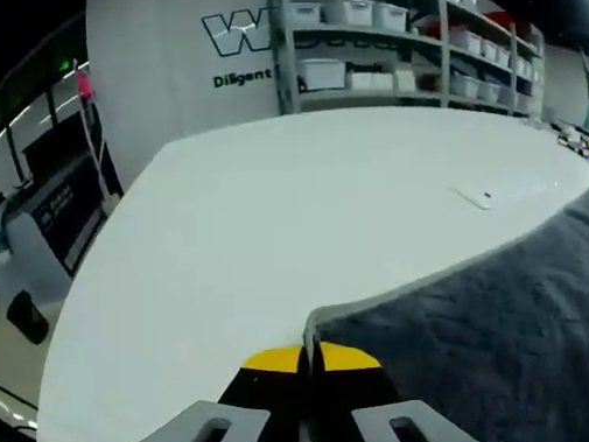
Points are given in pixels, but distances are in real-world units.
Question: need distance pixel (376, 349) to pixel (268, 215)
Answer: Around 166 millimeters.

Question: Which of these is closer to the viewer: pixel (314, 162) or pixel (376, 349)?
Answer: Pixel (376, 349).

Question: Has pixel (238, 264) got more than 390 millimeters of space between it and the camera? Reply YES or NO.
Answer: NO.

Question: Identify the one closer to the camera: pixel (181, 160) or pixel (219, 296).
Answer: Pixel (219, 296).

